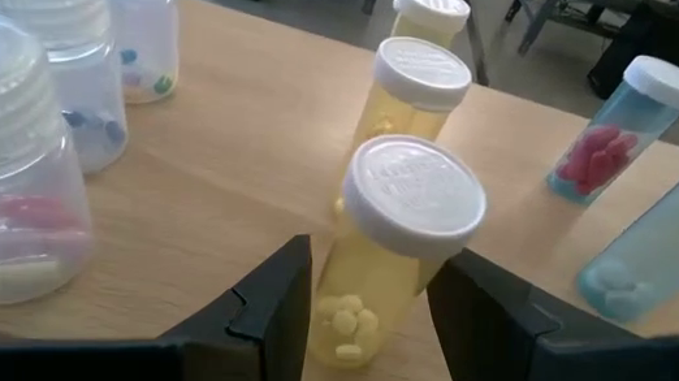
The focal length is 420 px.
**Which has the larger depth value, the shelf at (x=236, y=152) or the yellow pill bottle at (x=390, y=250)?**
The shelf.

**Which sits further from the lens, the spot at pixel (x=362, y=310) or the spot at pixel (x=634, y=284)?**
The spot at pixel (x=634, y=284).

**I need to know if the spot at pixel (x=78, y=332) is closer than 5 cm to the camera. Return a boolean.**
False

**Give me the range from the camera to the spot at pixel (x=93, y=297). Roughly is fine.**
11 cm.

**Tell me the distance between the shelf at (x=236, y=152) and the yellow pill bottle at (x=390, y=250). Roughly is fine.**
11 cm.

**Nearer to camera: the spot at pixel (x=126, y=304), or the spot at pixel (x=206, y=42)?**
The spot at pixel (x=126, y=304).

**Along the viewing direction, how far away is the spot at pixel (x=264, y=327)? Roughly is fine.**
6 cm.

